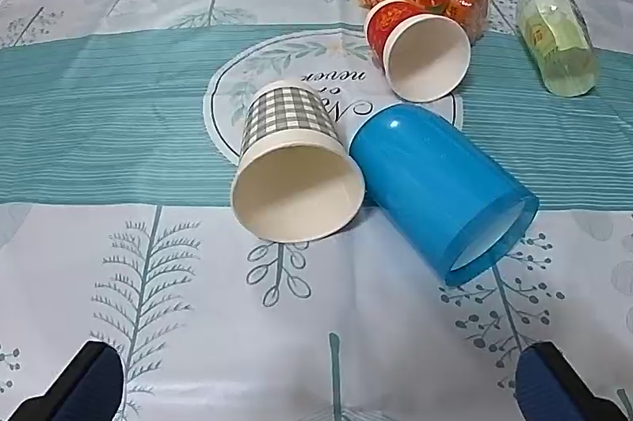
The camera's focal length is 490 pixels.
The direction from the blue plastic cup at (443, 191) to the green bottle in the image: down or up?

up

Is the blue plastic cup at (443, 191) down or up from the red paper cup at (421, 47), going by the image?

down

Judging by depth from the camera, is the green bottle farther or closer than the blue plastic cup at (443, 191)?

farther

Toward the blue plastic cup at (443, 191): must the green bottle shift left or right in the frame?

left

